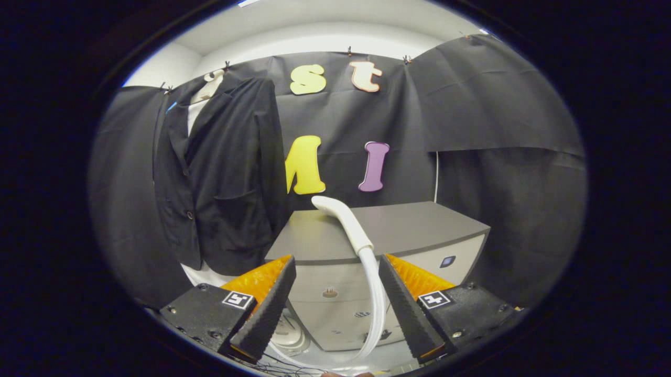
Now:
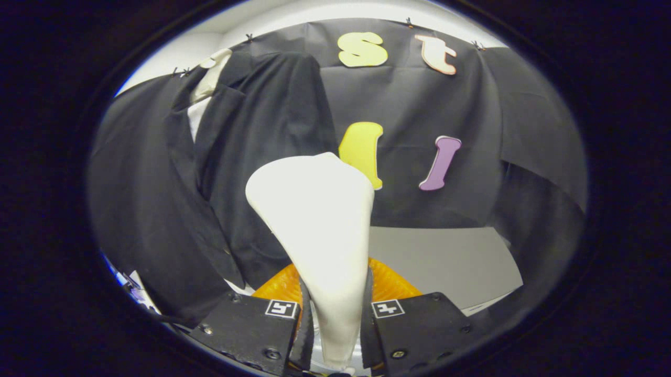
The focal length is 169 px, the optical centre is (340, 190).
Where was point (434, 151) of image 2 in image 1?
[365, 154]
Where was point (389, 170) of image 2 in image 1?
[330, 174]
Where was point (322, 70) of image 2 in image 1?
[277, 98]
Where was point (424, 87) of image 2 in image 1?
[353, 106]
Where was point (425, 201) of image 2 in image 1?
[367, 202]
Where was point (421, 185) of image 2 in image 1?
[360, 186]
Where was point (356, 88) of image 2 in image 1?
[301, 111]
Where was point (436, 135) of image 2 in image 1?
[365, 141]
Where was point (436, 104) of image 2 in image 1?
[363, 118]
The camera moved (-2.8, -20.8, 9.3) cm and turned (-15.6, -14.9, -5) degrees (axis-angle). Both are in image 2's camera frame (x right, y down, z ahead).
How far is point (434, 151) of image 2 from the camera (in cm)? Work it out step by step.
Match in image 1: (365, 154)
Lens distortion: too large to triangulate
Depth by eye: about 58.9 cm
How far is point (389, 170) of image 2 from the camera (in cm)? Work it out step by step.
Match in image 1: (330, 174)
Lens distortion: small
Without the rotation = (330, 174) rotated by (15.6, 14.9, 5) degrees = (379, 125)
Shift in y = 125 - 170 = -45 px
Pixels from centre = 125 - 190 = -65 px
Depth = (focal length * move down - pixels from centre * move ahead) / shift = (169 * (-20.8) - (-65) * 9.3) / (-45) = (-3515.2 - (-604.5)) / (-45) = -2910.7 / (-45) = 64.7 cm
